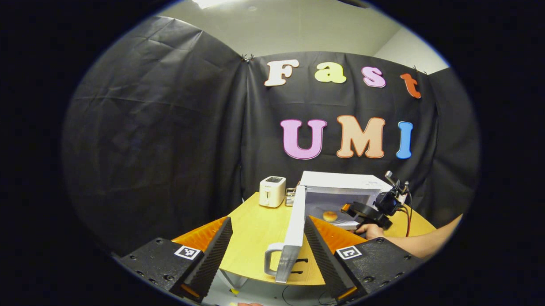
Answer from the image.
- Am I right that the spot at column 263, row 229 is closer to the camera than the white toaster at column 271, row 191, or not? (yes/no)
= Yes
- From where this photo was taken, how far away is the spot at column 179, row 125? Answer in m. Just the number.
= 0.577
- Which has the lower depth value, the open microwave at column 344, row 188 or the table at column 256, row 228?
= open microwave
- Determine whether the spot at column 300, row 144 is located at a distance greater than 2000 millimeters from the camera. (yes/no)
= No
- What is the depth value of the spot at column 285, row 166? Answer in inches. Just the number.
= 38.7
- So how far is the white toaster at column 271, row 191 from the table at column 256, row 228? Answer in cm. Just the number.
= 24.8
